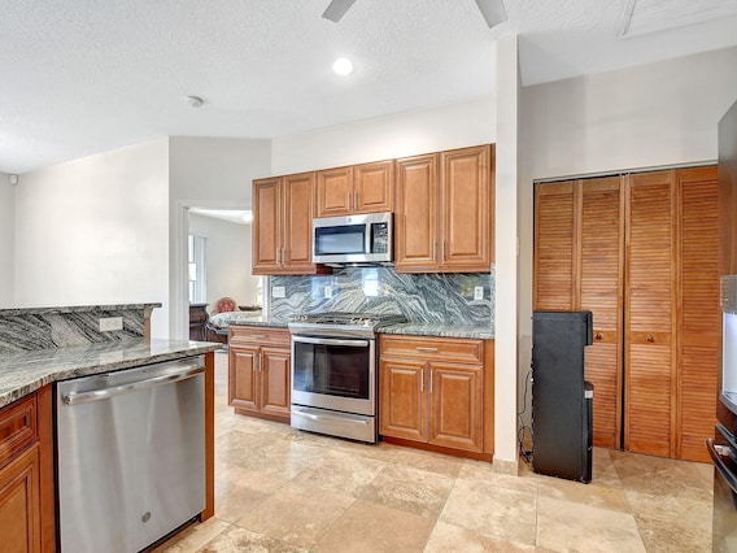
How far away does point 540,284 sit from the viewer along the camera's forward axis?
2991 mm

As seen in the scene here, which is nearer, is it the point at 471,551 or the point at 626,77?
the point at 471,551

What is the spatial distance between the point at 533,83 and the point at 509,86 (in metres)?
0.76

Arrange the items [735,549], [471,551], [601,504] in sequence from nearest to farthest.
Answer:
[735,549] < [471,551] < [601,504]

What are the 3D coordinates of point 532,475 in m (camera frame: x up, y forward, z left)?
(-1.27, 2.48, -1.04)

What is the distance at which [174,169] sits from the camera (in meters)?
4.21

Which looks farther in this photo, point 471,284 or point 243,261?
point 243,261

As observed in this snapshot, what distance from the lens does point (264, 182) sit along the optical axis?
12.5 ft

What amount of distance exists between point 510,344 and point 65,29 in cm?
334

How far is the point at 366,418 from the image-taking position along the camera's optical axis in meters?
2.95

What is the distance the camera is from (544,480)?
7.91 feet

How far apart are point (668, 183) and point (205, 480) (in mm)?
3392

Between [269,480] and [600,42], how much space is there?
3.47 meters

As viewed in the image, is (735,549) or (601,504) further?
(601,504)

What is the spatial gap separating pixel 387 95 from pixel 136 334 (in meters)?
2.53

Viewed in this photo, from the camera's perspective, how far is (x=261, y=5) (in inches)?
85.6

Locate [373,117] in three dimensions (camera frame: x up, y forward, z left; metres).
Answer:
(1.48, 3.65, -0.05)

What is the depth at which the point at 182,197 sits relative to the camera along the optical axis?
420cm

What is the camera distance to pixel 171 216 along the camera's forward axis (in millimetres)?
4189

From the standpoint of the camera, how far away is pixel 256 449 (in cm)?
293

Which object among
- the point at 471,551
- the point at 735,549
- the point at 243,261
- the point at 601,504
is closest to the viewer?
the point at 735,549

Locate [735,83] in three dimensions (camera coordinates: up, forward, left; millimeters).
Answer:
(1253, 2516, -2387)

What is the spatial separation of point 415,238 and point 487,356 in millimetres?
1060
